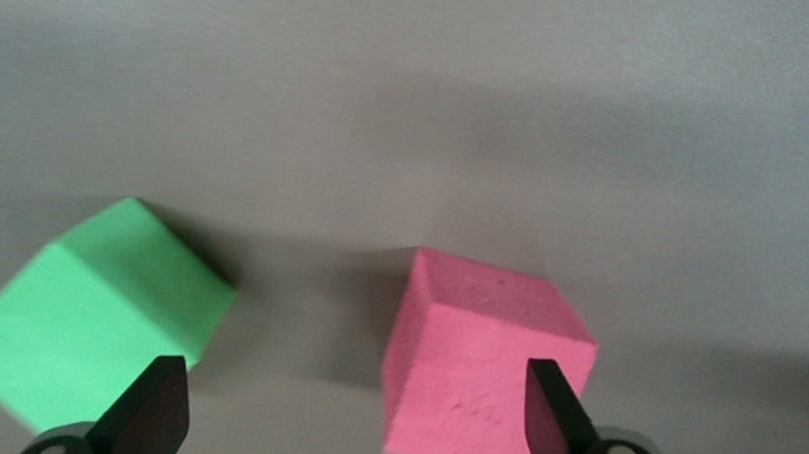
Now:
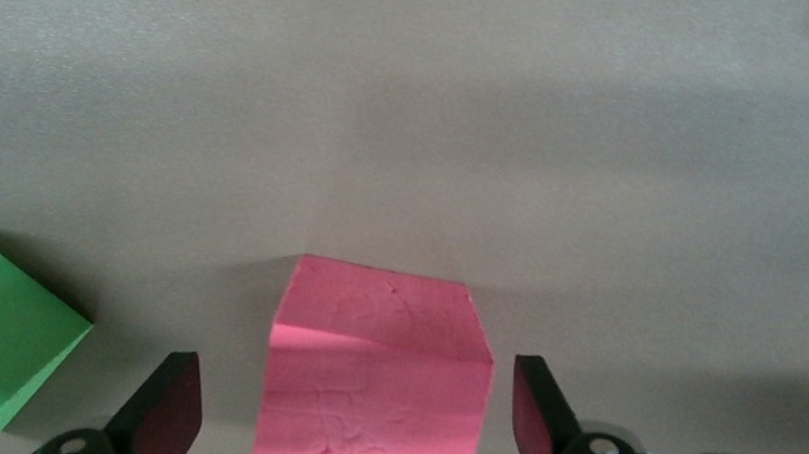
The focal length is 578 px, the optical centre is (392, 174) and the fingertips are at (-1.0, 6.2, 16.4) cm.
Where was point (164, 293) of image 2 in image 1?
[299, 270]
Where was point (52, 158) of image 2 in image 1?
[215, 149]
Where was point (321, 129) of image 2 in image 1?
[444, 141]
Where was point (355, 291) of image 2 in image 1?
[473, 280]
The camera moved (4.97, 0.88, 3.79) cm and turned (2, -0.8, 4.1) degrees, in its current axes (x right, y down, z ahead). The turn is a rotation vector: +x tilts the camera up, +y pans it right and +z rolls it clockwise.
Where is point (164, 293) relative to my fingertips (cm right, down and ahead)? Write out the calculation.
Match in image 1: (299, 270)
Lens distortion: small
Corrected for the turn = (299, 270) rotated by (-2, 0.8, -4.1) degrees = (315, 297)
Shift in x = 315 - 164 = 151 px
Pixels from centre = 315 - 392 = -77 px
Depth = (focal length * move right - pixels from centre * move ahead) / shift = (578 * 4.97 - (-77) * 3.79) / 151 = (2872.66 - (-291.83)) / 151 = 3164.49 / 151 = 21.0 cm
Right of the camera = (x - centre x) * depth / focal length = (164 - 392) * 21.0 / 578 = -8.3 cm
Down from the camera = (y - centre y) * depth / focal length = (293 - 174) * 21.0 / 578 = 4.3 cm
From the fingertips = (right, down, depth) - fingertips = (-8.3, 4.3, 21.0) - (-1.0, 6.2, 16.4) = (-7.3, -1.9, 4.6) cm
Between the fingers? no
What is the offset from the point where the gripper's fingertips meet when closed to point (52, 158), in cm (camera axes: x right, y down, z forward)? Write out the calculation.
Match in image 1: (215, 149)
Lens distortion: small
Corrected for the turn = (215, 149) rotated by (-2, 0.8, -4.1) degrees = (223, 182)
Shift in x = 223 - 52 = 171 px
Pixels from centre = 223 - 392 = -169 px
Depth = (focal length * move right - pixels from centre * move ahead) / shift = (578 * 4.97 - (-169) * 3.79) / 171 = (2872.66 - (-640.51)) / 171 = 3513.17 / 171 = 20.5 cm
Right of the camera = (x - centre x) * depth / focal length = (52 - 392) * 20.5 / 578 = -12.1 cm
Down from the camera = (y - centre y) * depth / focal length = (158 - 174) * 20.5 / 578 = -0.6 cm
From the fingertips = (right, down, depth) - fingertips = (-12.1, -0.6, 20.5) - (-1.0, 6.2, 16.4) = (-11.1, -6.8, 4.1) cm
Between the fingers? no
